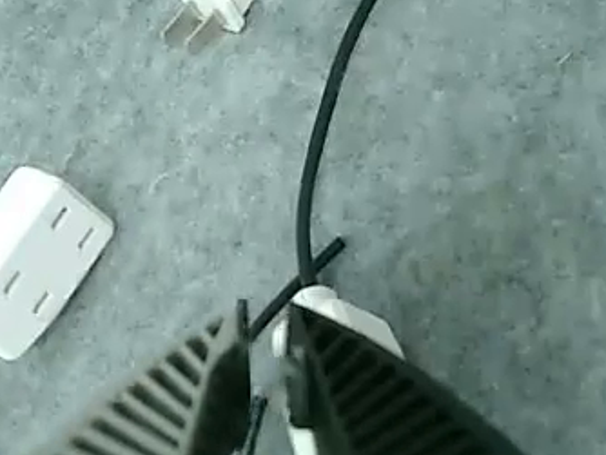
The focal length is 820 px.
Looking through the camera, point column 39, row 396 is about 21.0 centimeters away.
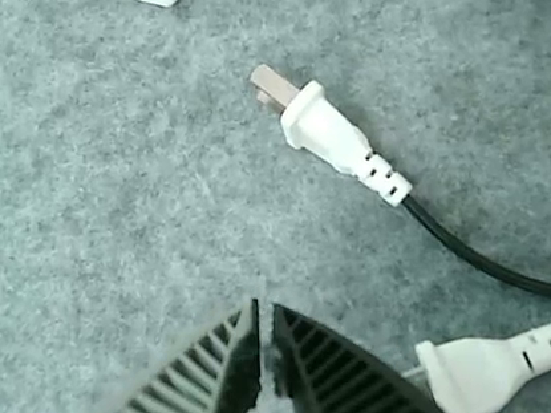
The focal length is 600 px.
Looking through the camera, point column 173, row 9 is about 16.5 centimeters away.
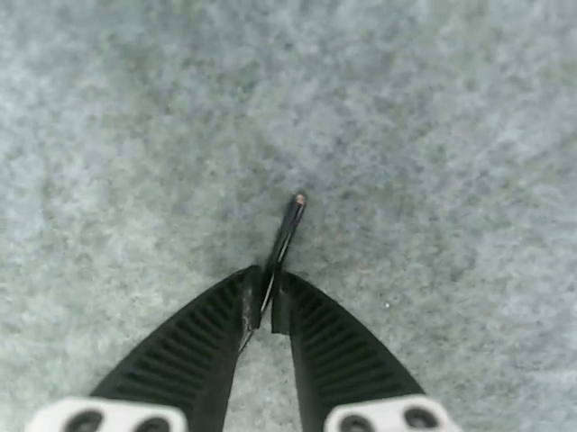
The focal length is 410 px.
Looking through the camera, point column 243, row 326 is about 11.5 centimeters away.
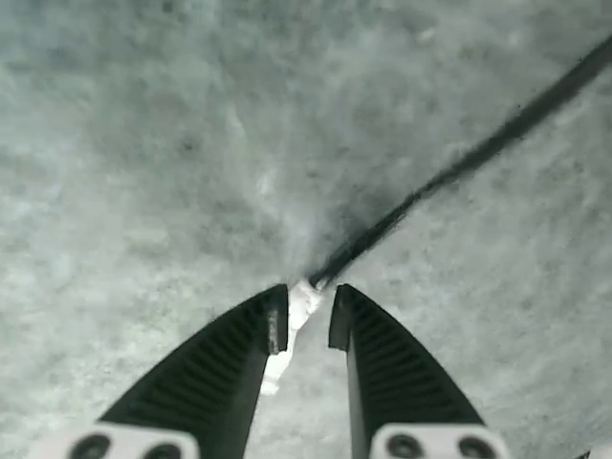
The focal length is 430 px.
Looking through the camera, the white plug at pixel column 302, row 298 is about 13.8 centimeters away.
